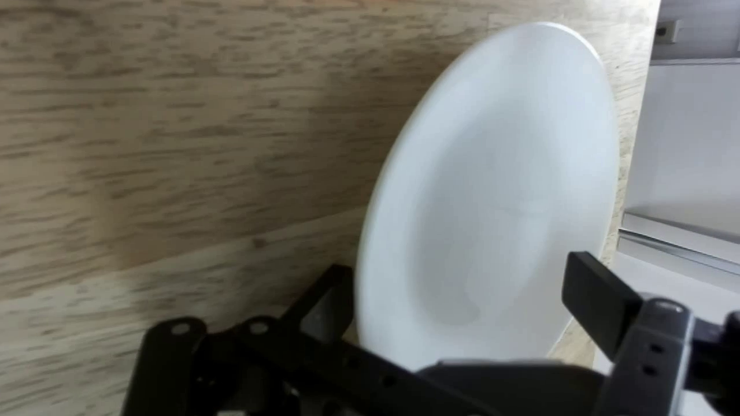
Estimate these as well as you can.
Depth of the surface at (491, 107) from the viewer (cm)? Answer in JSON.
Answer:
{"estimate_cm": 16.0}
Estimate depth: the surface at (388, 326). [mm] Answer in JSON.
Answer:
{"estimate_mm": 152}
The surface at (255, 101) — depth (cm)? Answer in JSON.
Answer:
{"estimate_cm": 11.3}
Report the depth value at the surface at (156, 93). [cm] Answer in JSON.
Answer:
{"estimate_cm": 9.9}
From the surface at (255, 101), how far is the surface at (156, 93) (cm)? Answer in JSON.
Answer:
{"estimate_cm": 2.4}
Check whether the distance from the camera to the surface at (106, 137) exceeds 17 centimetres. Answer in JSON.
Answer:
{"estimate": false}
